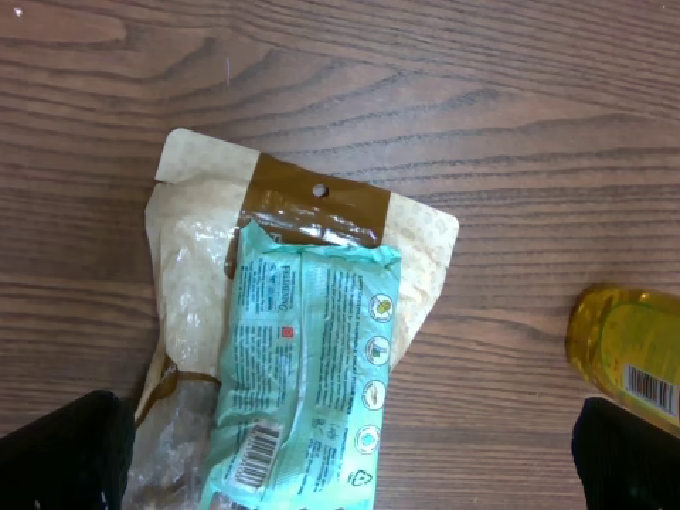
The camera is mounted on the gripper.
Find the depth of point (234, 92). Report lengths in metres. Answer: Roughly 0.224 m.
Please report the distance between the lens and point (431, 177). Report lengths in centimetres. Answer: Point (431, 177) sits about 24.5 cm away.
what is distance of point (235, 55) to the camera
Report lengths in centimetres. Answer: It's 22.2 cm away.
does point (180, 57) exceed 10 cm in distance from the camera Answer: yes
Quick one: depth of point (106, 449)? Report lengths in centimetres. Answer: Point (106, 449) sits about 9.0 cm away.
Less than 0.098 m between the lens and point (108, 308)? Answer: no
